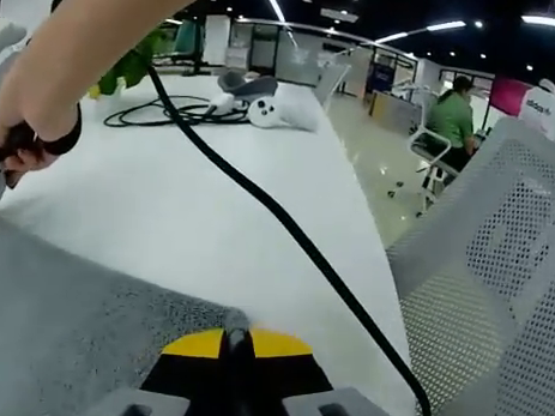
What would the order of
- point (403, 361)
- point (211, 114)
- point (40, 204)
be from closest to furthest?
point (403, 361), point (40, 204), point (211, 114)

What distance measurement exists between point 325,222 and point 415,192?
2.461 meters

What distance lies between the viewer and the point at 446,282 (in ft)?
0.492

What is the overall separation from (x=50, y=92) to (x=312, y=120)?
0.459 m

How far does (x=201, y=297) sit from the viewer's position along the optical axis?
138 millimetres

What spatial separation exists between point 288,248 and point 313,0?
245.27 inches

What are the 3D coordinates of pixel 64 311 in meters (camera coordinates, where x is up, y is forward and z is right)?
(-0.061, 0.100, -0.123)

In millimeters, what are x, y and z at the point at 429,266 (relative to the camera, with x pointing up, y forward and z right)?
(-44, 169, 121)

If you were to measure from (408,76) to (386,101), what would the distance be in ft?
5.164

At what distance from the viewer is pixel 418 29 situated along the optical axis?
4065 mm

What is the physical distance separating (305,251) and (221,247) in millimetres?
60

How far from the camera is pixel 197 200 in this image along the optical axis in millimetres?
222

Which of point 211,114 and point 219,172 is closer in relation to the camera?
point 219,172

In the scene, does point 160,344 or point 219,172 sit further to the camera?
point 219,172

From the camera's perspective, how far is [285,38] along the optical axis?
5.076m

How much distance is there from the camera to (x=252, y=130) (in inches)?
17.27

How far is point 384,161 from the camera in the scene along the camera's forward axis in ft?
9.362

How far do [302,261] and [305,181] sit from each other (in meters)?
0.133

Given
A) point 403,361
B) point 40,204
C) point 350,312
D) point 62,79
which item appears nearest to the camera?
point 62,79

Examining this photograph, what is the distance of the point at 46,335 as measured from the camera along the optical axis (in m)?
0.082

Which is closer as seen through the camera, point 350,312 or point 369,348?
point 369,348

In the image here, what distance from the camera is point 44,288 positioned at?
0.347ft

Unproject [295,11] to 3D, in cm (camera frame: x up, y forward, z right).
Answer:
(451.6, 455.2, 56.5)
